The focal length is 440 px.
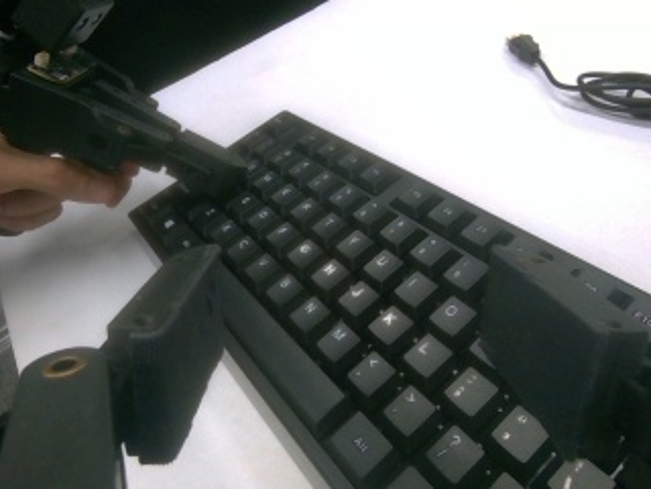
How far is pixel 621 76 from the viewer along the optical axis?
267 mm

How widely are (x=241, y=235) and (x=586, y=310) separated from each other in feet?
0.59

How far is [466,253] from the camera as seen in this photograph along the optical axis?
0.626 ft

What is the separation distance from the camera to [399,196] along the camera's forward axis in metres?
0.22

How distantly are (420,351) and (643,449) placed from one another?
101mm

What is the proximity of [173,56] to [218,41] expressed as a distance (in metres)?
0.05

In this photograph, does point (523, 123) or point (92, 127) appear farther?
point (523, 123)

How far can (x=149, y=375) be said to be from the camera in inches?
2.57

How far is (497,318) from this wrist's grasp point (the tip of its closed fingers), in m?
0.04

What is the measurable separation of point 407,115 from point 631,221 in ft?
0.50

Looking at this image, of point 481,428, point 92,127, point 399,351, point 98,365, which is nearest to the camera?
point 98,365

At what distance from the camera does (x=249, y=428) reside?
0.585 feet

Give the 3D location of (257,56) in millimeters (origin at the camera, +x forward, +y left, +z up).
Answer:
(425, 66, 182)

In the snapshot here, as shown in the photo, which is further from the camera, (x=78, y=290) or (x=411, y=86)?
(x=411, y=86)

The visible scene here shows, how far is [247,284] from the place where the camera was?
0.697ft

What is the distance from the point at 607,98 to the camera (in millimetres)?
263

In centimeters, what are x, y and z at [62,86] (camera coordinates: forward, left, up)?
(20.1, 12.3, 7.4)

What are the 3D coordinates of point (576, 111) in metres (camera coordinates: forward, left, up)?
(0.273, -0.153, 0.081)

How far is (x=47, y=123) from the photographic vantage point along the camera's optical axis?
7.84 inches

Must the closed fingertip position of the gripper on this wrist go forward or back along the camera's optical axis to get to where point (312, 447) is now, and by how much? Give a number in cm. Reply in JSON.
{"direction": "forward", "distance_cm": 4.2}

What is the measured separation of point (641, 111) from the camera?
250 millimetres

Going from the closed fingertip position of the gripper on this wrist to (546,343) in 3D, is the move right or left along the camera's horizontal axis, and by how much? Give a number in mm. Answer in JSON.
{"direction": "right", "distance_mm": 33}

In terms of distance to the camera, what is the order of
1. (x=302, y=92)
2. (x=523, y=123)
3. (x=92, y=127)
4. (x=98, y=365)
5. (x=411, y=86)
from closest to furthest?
(x=98, y=365) < (x=92, y=127) < (x=523, y=123) < (x=411, y=86) < (x=302, y=92)

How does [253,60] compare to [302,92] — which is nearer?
[302,92]

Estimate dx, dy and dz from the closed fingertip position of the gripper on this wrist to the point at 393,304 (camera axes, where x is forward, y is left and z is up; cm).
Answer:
(7.2, -2.3, -1.8)
